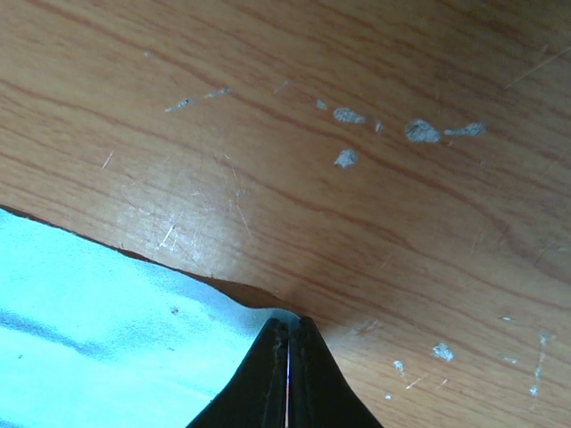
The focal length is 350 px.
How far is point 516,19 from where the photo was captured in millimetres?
63

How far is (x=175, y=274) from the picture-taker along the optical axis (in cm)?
9.3

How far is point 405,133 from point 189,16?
0.164 feet

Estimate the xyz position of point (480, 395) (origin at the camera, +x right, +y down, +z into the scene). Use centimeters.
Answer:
(5.5, 5.2, 9.7)

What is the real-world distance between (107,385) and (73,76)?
95mm

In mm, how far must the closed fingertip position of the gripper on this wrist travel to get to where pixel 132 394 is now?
61

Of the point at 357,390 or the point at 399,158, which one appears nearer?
the point at 399,158

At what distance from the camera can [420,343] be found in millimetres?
93

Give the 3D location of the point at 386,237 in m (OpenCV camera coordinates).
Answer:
(0.024, 0.006, 0.083)

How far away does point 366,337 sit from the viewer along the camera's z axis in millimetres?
94

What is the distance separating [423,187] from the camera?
7.7 centimetres

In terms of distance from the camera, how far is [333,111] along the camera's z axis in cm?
7.3

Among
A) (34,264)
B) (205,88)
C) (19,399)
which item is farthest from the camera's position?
(19,399)

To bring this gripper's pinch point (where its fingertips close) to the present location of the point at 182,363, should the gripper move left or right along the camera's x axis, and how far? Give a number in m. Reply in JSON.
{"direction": "left", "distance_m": 0.033}

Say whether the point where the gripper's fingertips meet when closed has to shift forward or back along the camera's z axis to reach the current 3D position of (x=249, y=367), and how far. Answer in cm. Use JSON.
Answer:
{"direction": "back", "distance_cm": 3.1}

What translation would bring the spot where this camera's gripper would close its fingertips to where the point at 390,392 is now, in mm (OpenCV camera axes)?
(29, 20, 5)

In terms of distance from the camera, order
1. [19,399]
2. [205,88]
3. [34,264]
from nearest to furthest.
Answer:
[205,88], [34,264], [19,399]

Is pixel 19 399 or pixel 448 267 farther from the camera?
pixel 19 399

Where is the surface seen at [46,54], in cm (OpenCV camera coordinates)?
(-5.2, -3.4, 7.6)

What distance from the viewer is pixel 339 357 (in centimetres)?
9.8

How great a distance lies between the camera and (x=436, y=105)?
0.231 ft

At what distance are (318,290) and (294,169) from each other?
0.107ft

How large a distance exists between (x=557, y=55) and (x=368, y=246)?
0.052 metres

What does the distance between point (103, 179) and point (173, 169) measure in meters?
0.019

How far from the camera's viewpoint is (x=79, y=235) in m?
0.092
